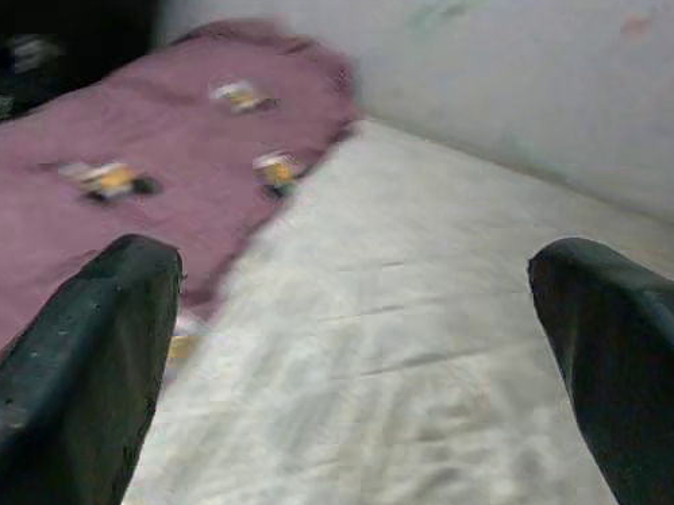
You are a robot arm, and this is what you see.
Q: For point (332, 162) and point (192, 458), whose distance to the camera is larger?
A: point (332, 162)
Q: How far is point (80, 120) from me, looking through this camera? [millimeters]
A: 864 millimeters or so.
Q: Any idea how far point (80, 288) is from point (126, 127)? [millimeters]
A: 931 millimeters
